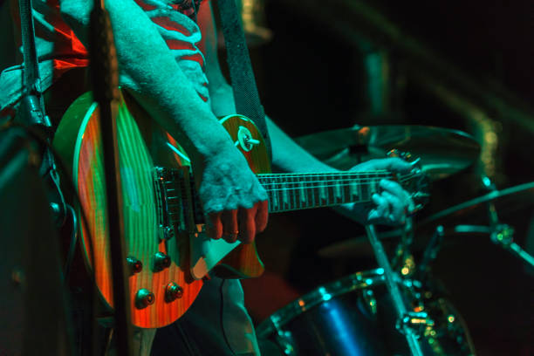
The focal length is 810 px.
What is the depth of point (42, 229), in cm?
141.7
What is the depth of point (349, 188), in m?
2.25
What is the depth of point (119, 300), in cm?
147.4
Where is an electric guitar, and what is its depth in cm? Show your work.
Position in the image: (179, 205)
Edge pixels: (82, 202), (417, 189)
Size in pixels = √((417 − 82)² + (202 − 189)²) = 335 px
Actual size ≈ 76.3 cm
Depth = focal length × actual size / size in pixels = 810 × 76.3 / 335 = 184.5 cm
